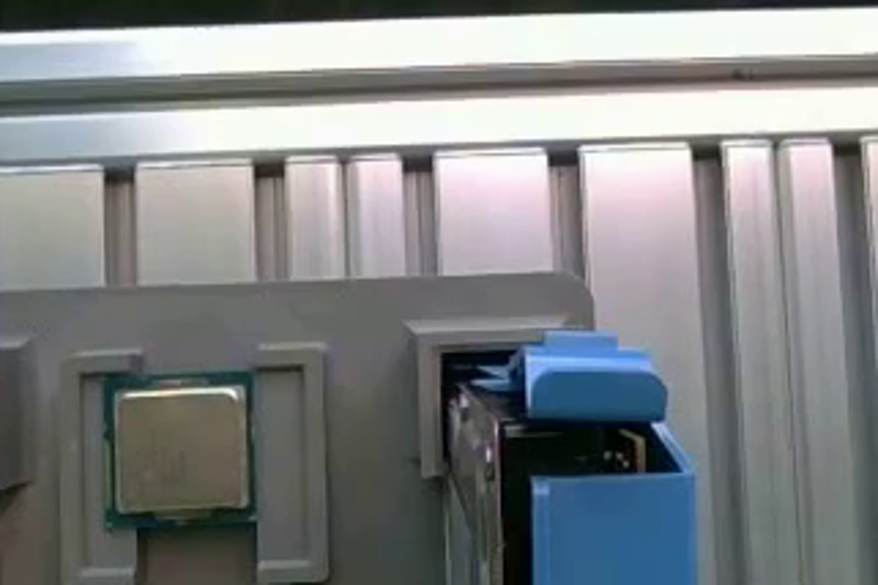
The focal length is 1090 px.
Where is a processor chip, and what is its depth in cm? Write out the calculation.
Position in the image: (179, 430)
Edge pixels: (177, 379), (182, 521)
Size in pixels = sqrt((182 - 177)**2 + (521 - 379)**2) = 142 px
Physical size ~ 3.5 cm
Distance from the camera = focal length * physical size / size in pixels = 1090 * 3.5 / 142 = 26.9 cm
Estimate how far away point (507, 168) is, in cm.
29.2
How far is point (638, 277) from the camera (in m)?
0.29
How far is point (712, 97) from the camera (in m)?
0.30
